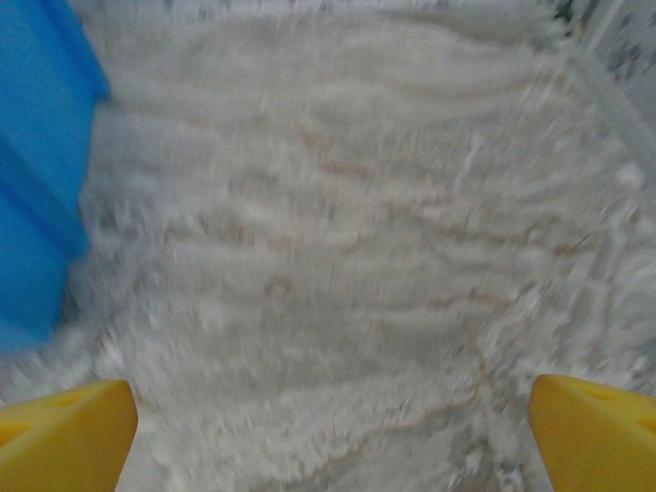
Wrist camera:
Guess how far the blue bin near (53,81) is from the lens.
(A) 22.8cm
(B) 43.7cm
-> A
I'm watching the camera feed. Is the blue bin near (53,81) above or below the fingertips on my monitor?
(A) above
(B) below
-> A
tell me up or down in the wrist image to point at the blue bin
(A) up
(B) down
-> A
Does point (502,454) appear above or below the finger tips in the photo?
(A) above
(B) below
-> B
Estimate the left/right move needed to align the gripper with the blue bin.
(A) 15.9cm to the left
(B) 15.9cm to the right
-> A
